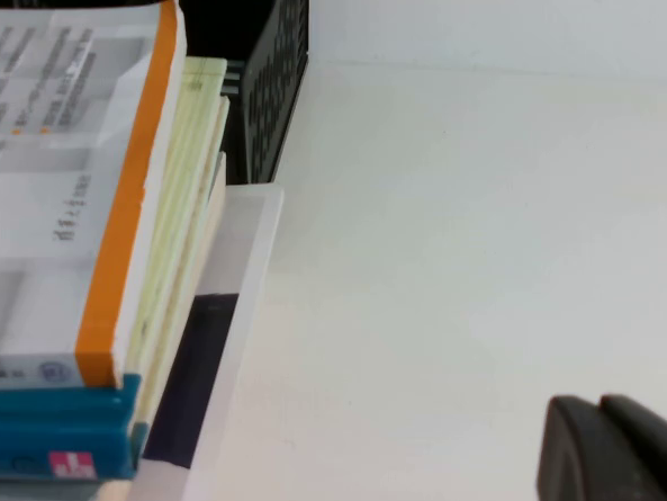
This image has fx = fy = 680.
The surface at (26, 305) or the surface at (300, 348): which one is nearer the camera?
Should be the surface at (26, 305).
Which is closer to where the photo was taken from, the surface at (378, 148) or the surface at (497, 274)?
The surface at (497, 274) is nearer the lens.
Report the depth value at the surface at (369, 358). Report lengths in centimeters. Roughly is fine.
It's 32 centimetres away.
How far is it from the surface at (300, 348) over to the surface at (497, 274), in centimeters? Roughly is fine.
12 centimetres
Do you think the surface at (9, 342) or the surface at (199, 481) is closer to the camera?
Closer: the surface at (9, 342)
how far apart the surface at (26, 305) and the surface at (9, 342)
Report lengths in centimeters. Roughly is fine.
It's about 1 centimetre.
